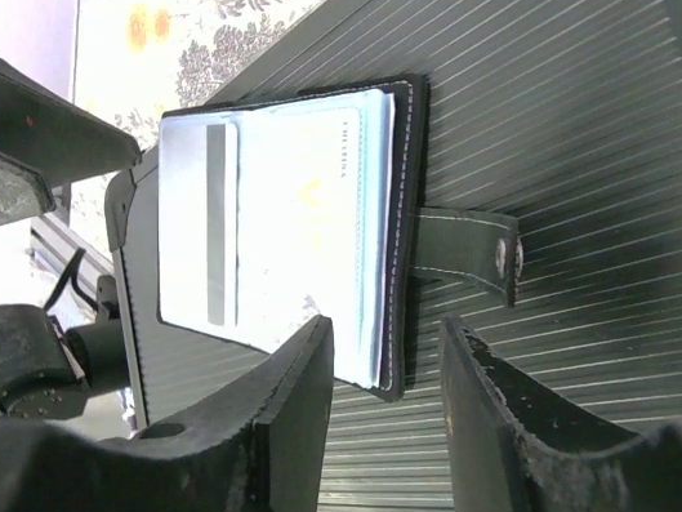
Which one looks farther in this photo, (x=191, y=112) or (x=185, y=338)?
(x=185, y=338)

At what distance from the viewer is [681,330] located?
123mm

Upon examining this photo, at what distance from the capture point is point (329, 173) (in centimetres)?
19.1

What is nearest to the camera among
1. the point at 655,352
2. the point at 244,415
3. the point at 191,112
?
the point at 244,415

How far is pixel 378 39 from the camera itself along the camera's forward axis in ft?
0.603

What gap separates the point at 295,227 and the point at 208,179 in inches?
2.23

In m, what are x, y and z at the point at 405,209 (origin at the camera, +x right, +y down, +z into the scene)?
(0.020, -0.014, 0.170)

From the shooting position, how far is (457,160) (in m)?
0.165

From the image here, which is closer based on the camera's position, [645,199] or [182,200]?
[645,199]

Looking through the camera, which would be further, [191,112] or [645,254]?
[191,112]

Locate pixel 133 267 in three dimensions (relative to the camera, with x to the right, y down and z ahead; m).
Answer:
(-0.113, 0.006, 0.316)

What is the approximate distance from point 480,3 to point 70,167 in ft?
0.630

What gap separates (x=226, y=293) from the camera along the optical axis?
0.235 metres

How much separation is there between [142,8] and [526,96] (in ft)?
1.427

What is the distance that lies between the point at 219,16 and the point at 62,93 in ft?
1.085

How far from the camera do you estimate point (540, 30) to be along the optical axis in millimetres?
144

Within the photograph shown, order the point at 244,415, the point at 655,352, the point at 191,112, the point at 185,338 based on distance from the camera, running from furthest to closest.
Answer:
the point at 185,338, the point at 191,112, the point at 655,352, the point at 244,415

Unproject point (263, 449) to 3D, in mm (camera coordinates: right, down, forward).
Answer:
(-9, 24, 69)

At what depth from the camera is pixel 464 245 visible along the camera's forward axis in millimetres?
161

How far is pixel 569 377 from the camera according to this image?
0.142m

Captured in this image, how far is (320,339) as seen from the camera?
122 millimetres

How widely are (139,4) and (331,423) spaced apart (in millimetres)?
427

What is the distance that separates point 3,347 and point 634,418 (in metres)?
0.432
